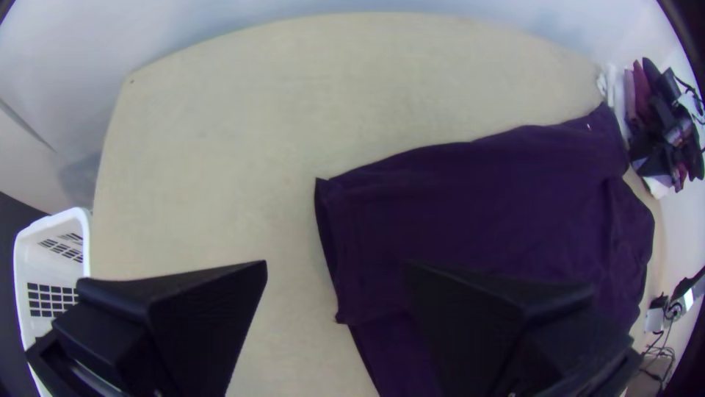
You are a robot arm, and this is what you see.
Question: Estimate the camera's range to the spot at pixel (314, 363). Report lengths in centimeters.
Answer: 17.8

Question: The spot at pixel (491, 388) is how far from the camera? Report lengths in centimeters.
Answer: 4.6

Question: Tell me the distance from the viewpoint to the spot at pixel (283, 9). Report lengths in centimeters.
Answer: 29.8

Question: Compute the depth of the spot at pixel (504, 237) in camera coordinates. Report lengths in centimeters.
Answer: 19.4

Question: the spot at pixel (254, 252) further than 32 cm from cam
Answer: nope

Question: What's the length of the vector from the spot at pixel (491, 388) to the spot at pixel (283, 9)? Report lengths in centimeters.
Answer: 44.5

